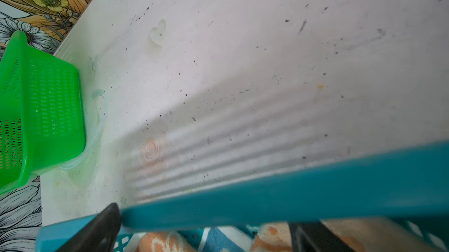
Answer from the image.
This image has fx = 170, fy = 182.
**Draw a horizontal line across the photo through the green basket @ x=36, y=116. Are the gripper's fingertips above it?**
No.

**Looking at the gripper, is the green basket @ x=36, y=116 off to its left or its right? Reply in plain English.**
In the photo, the green basket is found to the left of the gripper.

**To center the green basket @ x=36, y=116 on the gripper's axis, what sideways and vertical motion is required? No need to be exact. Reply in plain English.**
In the gripper's frame, pointing the fingers straight at the green basket @ x=36, y=116 calls for a shift of 27 cm to the left and 4 cm down.

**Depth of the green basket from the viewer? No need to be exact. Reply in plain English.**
The camera's distance to the green basket comes out to 28 cm.

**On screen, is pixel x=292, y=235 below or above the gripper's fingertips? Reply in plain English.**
In the photo, pixel x=292, y=235 is below the gripper's fingertips.

